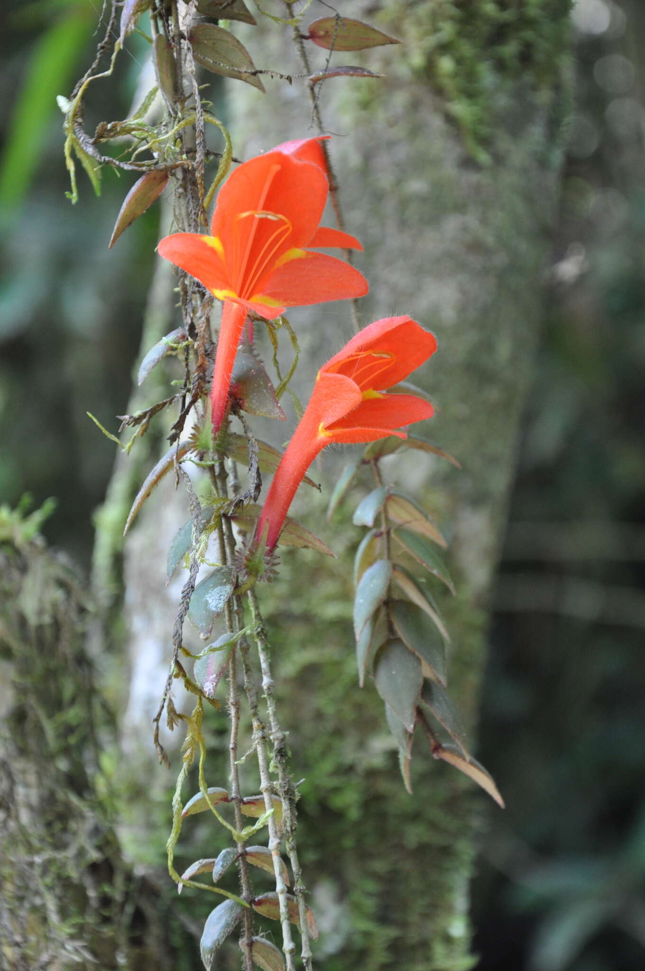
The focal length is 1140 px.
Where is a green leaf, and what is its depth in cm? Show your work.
Location: (287, 533)
Edge pixels: (233, 513), (335, 554)
Size in pixels = √((335 − 233)² + (554 − 513)²) = 110 px
Physical size ≈ 2.5 cm
Distance from the camera = focal length × physical size ÷ size in pixels = 1140 × 2.5 ÷ 110 = 25.9 cm
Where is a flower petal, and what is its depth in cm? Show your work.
Location: (271, 196)
Edge pixels: (213, 218), (327, 179)
Size in pixels = √((327 − 213)² + (218 − 179)²) = 120 px
Physical size ≈ 2.5 cm
Distance from the camera = focal length × physical size ÷ size in pixels = 1140 × 2.5 ÷ 120 = 23.8 cm
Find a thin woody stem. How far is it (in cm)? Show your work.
Location: (327, 154)
Edge pixels: (286, 3), (358, 329)
Size in pixels = √((358 − 286)² + (329 − 3)²) = 334 px
Physical size ≈ 8.4 cm
Distance from the camera = focal length × physical size ÷ size in pixels = 1140 × 8.4 ÷ 334 = 28.7 cm
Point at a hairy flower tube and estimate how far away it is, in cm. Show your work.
Location: (266, 250)
Edge pixels: (214, 427), (310, 139)
Size in pixels = √((310 − 214)² + (427 − 139)²) = 304 px
Physical size ≈ 6.4 cm
Distance from the camera = focal length × physical size ÷ size in pixels = 1140 × 6.4 ÷ 304 = 24.0 cm
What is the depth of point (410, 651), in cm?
27.1
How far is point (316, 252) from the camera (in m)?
0.249
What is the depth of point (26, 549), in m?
0.344
